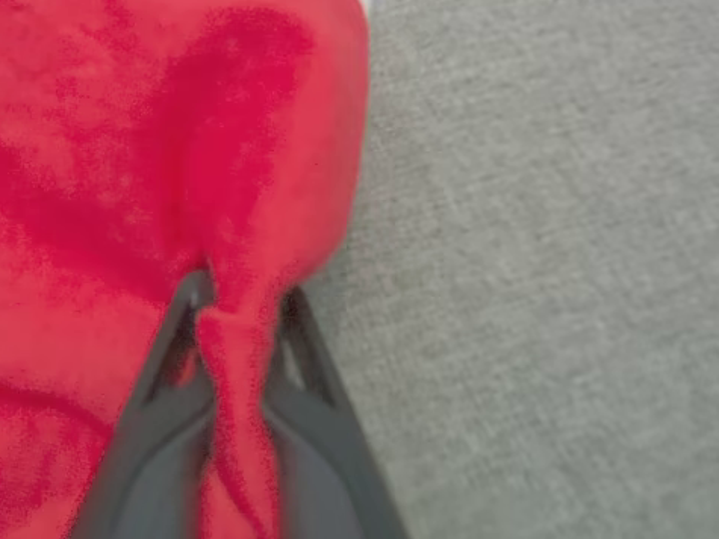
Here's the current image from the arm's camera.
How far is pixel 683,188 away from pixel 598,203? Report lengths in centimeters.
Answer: Best guess: 1.6 centimeters.
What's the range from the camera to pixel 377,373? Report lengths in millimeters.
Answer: 116 millimeters, roughly.
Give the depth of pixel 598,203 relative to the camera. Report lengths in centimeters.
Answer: It's 13.6 centimeters away.
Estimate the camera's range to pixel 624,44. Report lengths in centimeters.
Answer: Pixel 624,44 sits about 16.1 centimeters away.
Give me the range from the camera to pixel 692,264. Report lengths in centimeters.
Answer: Estimated at 13.0 centimeters.
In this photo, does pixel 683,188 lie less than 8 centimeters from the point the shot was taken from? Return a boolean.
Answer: False
